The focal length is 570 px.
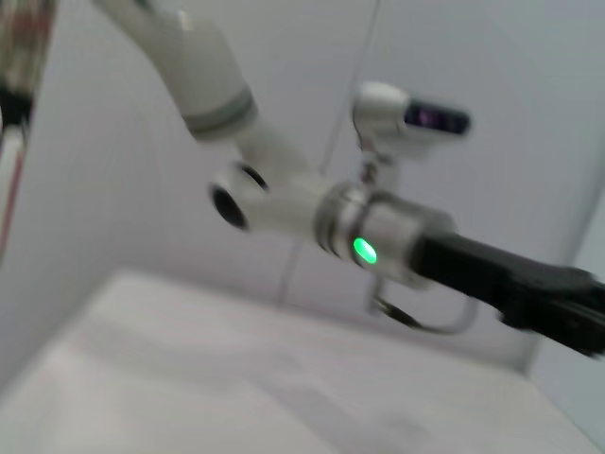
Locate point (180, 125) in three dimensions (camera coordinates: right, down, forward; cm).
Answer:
(-16.1, -13.0, 71.8)

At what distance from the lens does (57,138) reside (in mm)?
715

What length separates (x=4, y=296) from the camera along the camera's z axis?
76.5cm

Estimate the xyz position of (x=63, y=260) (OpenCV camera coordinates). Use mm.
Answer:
(-320, 41, 753)

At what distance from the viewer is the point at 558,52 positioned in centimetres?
72.8

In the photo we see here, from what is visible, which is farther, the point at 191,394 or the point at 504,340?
the point at 504,340

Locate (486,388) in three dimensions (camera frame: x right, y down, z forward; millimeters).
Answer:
(215, 193, 699)

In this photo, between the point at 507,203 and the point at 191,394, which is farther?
the point at 507,203

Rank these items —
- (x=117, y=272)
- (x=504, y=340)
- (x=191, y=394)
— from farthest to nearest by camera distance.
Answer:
(x=504, y=340) → (x=117, y=272) → (x=191, y=394)

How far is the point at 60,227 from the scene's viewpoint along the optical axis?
2.433 feet

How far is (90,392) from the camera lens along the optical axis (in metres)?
0.427

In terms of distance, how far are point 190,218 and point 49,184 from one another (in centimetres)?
17.8

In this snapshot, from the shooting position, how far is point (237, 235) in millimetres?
755

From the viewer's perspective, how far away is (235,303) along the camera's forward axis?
67.8cm

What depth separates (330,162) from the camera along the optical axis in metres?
0.740

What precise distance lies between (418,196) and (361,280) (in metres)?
0.138

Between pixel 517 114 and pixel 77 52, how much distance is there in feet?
1.813

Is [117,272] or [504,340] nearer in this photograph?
[117,272]

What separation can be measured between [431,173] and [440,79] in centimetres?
11.9

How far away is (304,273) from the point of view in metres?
0.775

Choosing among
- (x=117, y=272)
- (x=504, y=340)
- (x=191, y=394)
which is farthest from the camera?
(x=504, y=340)

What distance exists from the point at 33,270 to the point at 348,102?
46.4cm

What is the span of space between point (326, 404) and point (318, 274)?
0.873 ft
